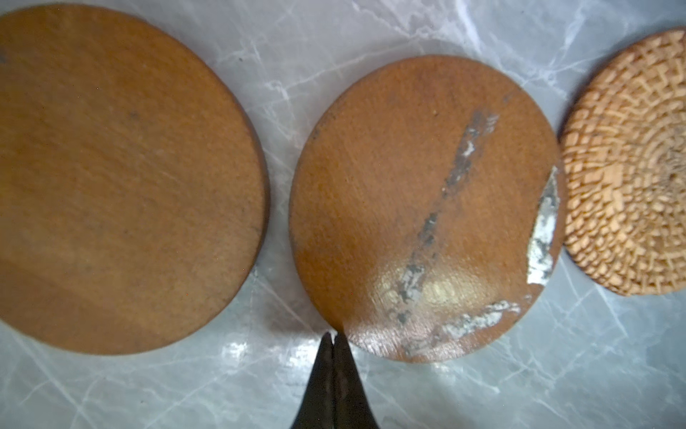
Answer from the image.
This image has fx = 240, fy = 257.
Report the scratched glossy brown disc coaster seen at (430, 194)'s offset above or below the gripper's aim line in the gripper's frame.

Up by 5.3 centimetres

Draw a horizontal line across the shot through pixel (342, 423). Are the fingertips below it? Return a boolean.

False

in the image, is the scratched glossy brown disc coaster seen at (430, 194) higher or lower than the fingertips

Higher

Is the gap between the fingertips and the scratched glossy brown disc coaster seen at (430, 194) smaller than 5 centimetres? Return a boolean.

False

